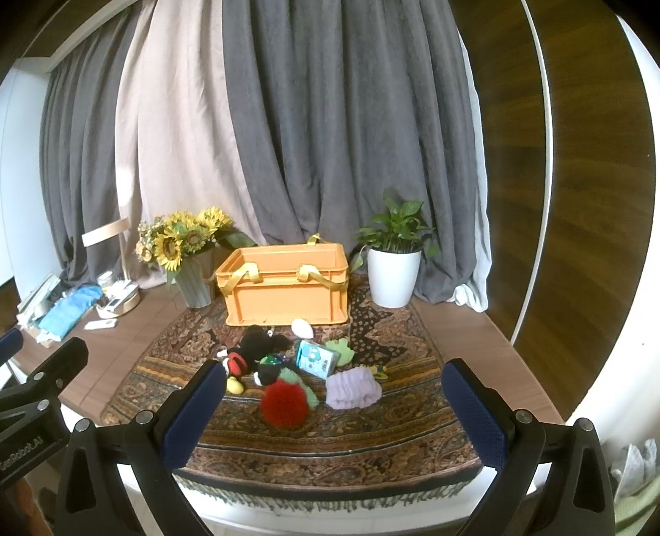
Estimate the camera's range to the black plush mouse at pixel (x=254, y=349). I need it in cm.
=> 45.4
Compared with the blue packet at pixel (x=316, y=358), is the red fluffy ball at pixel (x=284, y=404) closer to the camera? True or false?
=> True.
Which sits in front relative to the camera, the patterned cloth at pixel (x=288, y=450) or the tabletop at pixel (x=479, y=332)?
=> patterned cloth
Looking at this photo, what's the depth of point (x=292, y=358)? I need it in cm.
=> 48.7
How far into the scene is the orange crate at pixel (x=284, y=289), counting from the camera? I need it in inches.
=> 22.0
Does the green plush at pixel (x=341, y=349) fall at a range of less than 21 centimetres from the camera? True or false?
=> False.
